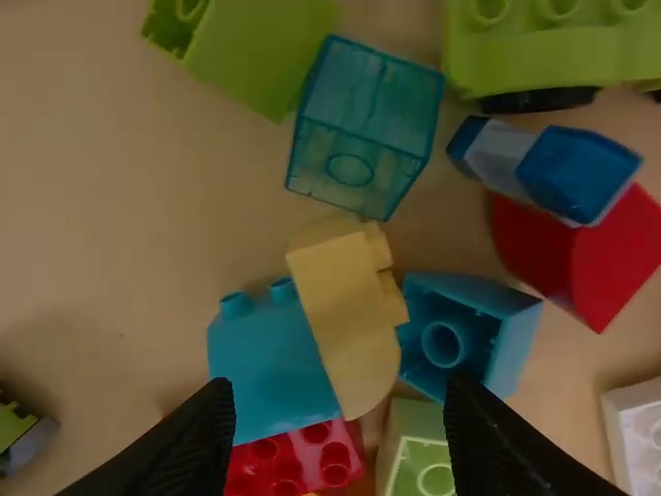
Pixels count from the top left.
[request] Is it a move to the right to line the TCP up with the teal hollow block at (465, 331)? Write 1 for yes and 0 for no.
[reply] 1
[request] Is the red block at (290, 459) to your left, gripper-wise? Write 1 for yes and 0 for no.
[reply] 1
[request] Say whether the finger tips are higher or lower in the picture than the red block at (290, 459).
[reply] higher
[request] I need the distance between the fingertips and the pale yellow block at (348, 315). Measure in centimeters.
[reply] 2.0 cm
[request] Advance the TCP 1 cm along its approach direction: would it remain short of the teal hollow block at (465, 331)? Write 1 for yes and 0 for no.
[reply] 1
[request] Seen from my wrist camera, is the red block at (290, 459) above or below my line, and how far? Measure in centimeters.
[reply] 3.7 cm down
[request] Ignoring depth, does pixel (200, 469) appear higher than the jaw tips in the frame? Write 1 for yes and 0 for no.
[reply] 0
